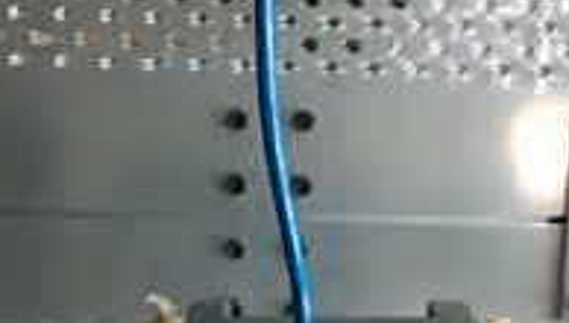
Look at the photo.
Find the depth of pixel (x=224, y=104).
Approx. 0.411 m.

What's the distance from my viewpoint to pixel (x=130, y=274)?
Approx. 0.415 m.

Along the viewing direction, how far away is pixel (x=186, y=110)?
Approx. 0.410 m.

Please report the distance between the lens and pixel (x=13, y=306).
Approx. 0.414 m.

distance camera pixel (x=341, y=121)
Approx. 0.413 m.

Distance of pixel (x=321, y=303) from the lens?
Approx. 0.420 m.

